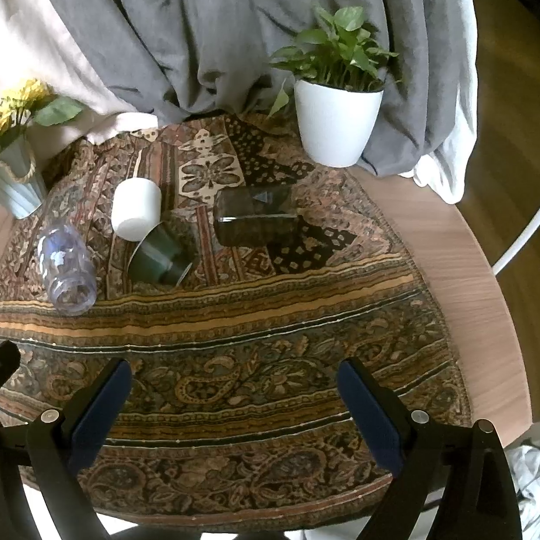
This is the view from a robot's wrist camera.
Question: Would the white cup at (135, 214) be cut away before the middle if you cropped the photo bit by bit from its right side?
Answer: No.

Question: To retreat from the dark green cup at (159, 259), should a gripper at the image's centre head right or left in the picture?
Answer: Right.

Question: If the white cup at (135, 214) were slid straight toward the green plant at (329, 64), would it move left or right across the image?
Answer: Right.

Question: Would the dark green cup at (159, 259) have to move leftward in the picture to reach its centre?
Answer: No.

